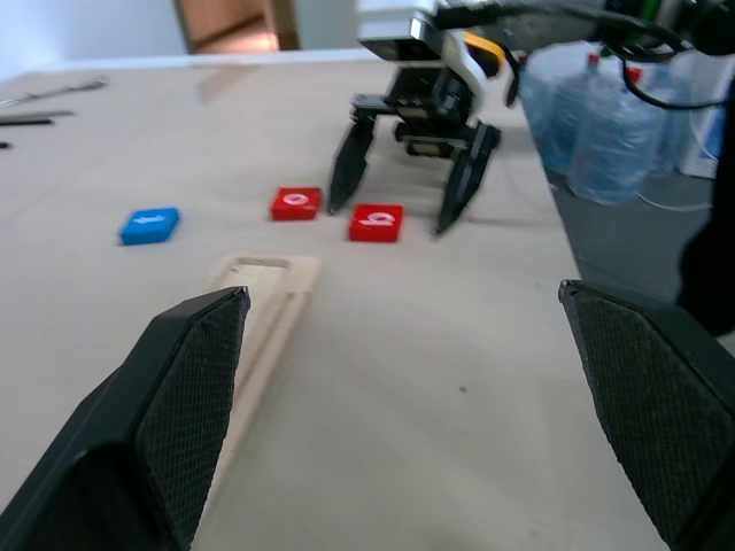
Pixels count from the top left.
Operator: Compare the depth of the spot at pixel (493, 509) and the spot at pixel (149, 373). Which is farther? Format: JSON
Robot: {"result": "spot at pixel (493, 509)"}
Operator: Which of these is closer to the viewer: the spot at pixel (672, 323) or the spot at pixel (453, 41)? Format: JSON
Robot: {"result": "spot at pixel (672, 323)"}
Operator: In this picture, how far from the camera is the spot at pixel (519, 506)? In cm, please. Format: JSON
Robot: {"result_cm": 13.7}
